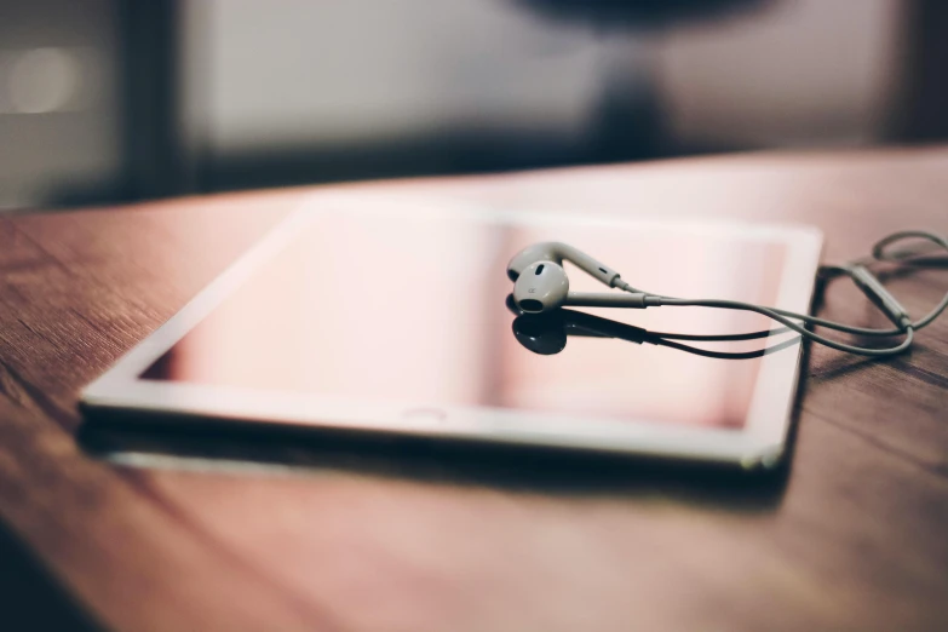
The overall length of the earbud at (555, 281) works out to 3.9 cm.
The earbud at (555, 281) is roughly 1.8 cm across.
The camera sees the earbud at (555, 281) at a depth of 39.8 cm.
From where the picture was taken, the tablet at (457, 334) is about 38.3 cm away.
